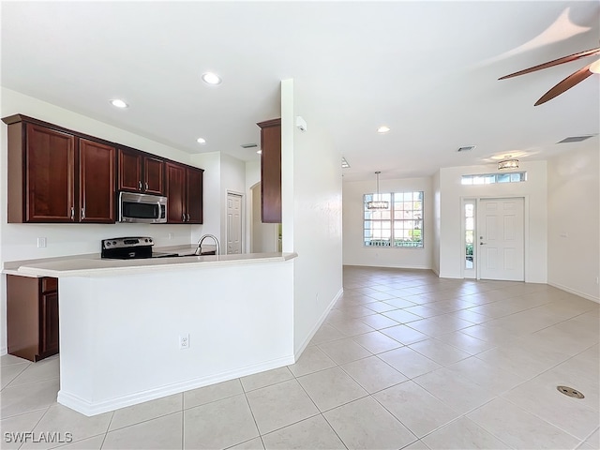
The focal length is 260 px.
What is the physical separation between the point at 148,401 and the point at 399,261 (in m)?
7.52

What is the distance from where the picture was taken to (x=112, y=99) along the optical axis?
3.01 m

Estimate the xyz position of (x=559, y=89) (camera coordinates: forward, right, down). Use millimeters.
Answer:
(2189, 2148, -1123)

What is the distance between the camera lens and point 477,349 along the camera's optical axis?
285 cm

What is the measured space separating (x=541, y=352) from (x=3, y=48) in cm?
567

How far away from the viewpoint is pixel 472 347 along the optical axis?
9.49 feet

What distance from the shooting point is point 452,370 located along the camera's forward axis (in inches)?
95.9

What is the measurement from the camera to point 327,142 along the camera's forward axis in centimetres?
394

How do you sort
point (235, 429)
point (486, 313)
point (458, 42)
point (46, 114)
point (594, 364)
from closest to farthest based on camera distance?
point (235, 429)
point (458, 42)
point (594, 364)
point (46, 114)
point (486, 313)

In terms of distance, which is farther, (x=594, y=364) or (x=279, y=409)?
(x=594, y=364)

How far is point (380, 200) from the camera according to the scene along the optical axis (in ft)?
27.2

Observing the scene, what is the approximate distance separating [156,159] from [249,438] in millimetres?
3999

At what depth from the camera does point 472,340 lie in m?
3.05

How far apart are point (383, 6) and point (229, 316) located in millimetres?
2577

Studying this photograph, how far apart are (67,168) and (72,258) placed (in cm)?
108

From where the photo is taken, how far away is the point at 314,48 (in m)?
2.11

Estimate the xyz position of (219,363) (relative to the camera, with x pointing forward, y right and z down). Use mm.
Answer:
(2295, -696, 1201)

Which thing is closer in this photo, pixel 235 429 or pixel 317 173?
pixel 235 429

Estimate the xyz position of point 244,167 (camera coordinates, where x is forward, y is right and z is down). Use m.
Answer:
(6.00, -1.27, -1.31)

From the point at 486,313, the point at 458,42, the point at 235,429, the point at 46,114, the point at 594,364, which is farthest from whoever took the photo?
the point at 486,313

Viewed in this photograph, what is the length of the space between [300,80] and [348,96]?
2.14ft

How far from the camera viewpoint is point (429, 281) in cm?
625

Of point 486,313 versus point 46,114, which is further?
point 486,313
